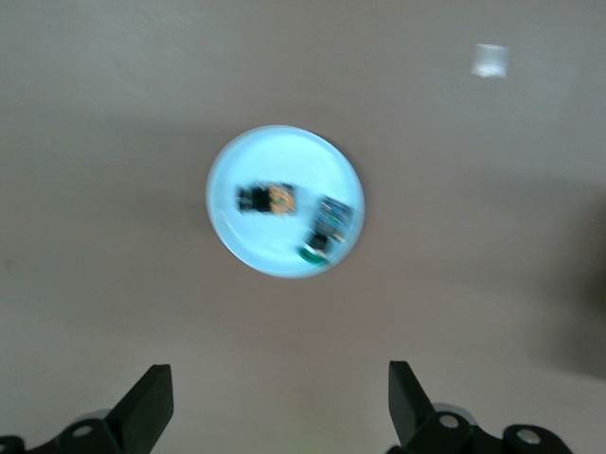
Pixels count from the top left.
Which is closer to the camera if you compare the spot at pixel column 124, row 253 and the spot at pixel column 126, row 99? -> The spot at pixel column 126, row 99
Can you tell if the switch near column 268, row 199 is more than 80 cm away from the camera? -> No
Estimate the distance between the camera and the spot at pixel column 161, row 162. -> 45.9 cm
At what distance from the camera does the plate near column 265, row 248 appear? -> 47.8 cm
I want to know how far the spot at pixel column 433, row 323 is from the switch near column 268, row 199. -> 27.3 cm
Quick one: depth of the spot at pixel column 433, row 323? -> 48.9 cm
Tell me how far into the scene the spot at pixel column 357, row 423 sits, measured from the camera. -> 55.9 cm
